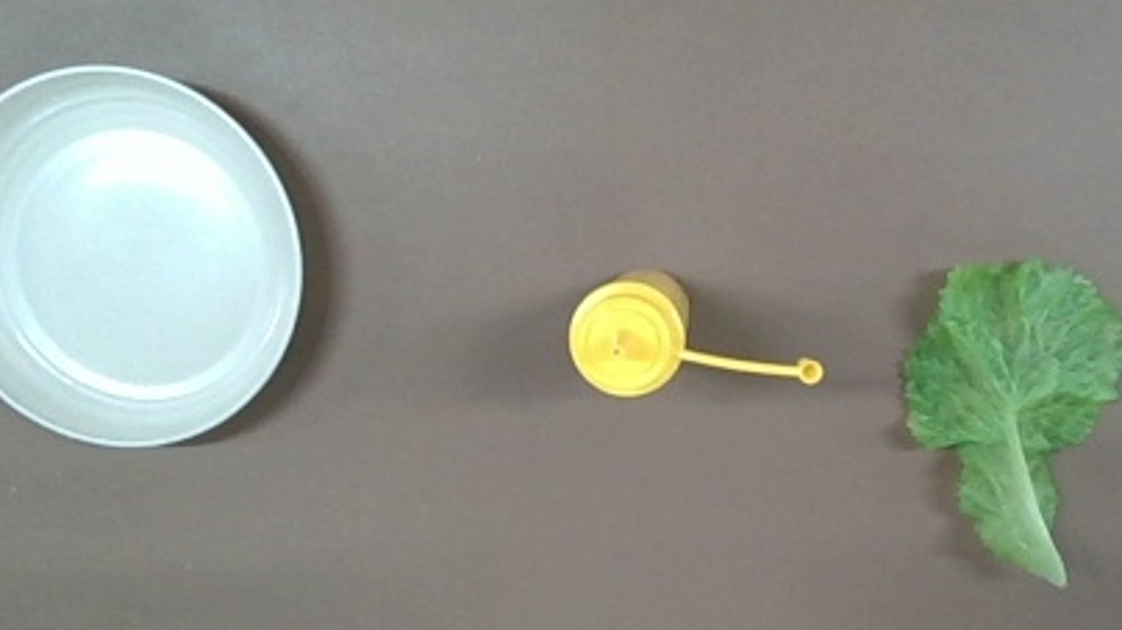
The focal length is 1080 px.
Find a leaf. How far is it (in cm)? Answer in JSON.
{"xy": [1012, 376], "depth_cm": 56.2}
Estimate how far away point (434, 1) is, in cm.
55.9
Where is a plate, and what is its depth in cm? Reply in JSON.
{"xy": [115, 256], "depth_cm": 57.5}
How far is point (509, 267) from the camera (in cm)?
58.0
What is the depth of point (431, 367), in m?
0.589
